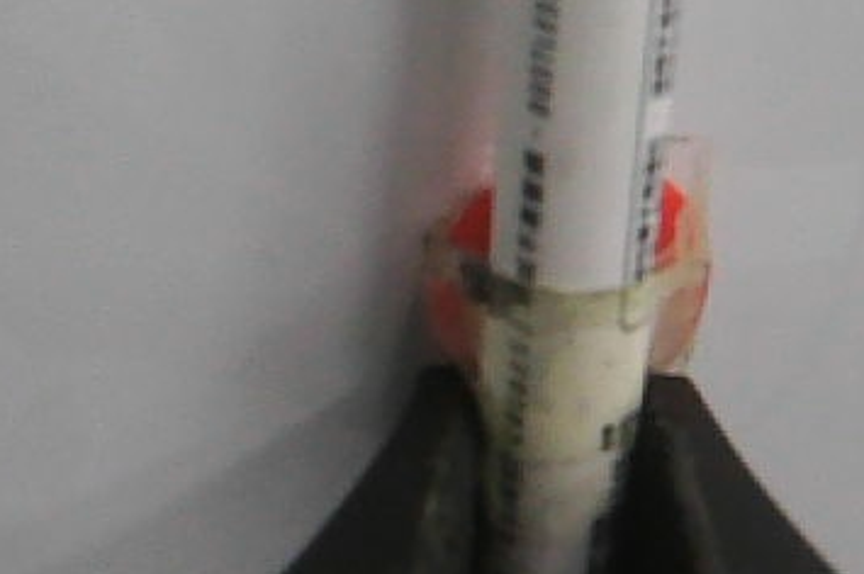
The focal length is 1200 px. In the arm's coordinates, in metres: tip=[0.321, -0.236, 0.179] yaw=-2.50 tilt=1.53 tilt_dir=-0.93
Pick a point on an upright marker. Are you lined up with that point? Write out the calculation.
Upright marker: pixel (595, 27)
Where the gripper would land, going straight down: (554, 462)
Gap right in the image ≈ -0.001 m
Gap up in the image ≈ -0.009 m, ignoring height (the point only appears above the landing spot because of the viewpoint)
Image right, in the arm's axes = (cos(yaw), sin(yaw)) = (cos(-2.50), sin(-2.50)) = (-0.801, -0.598)
Image up, in the arm's axes = (-sin(yaw), cos(yaw)) = (0.598, -0.801)
Move = gap right × image right + gap up × image up = -0.001 × (-0.801, -0.598) + (-0.009) × (0.598, -0.801) = (-0.005, 0.008) m
Target = tip + move = (0.321, -0.236) + (-0.005, 0.008) = (0.316, -0.228) m
Distance to move = √((-0.005)² + 0.008²) = 0.009 m
Lined up (within 0.02 m)? 0.009 < 0.02, so yes
